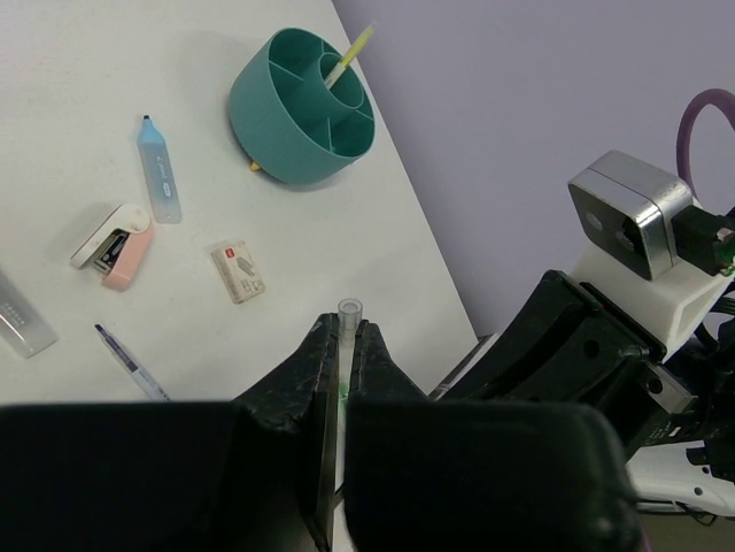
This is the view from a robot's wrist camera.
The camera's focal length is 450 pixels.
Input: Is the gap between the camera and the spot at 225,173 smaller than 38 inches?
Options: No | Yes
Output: Yes
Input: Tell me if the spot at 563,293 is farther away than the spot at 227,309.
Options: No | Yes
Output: No
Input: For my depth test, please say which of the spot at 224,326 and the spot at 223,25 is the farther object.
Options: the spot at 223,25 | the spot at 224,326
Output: the spot at 223,25
